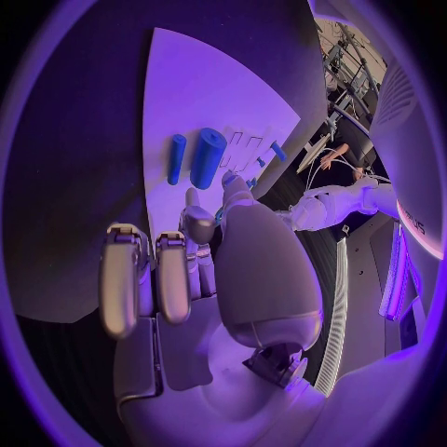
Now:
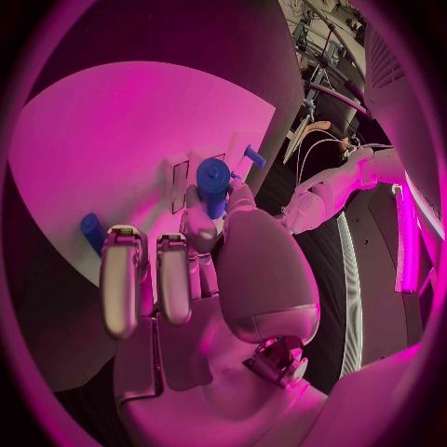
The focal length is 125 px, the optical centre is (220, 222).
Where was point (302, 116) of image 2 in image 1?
[322, 133]
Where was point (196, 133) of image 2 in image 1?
[247, 117]
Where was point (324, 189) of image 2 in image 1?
[328, 199]
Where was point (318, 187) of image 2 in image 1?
[324, 196]
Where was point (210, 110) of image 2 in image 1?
[258, 105]
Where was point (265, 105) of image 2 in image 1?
[292, 113]
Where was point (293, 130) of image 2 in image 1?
[312, 144]
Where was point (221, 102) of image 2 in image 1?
[265, 103]
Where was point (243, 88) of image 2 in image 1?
[281, 97]
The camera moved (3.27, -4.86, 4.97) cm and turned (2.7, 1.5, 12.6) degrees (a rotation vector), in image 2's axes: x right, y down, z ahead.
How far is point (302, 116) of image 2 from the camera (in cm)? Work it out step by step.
In image 1: (322, 133)
Lens distortion: too large to triangulate
Depth by eye ≈ 109.7 cm
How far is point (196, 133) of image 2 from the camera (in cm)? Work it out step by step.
In image 1: (247, 117)
Lens distortion: too large to triangulate
Depth by eye ≈ 11.7 cm
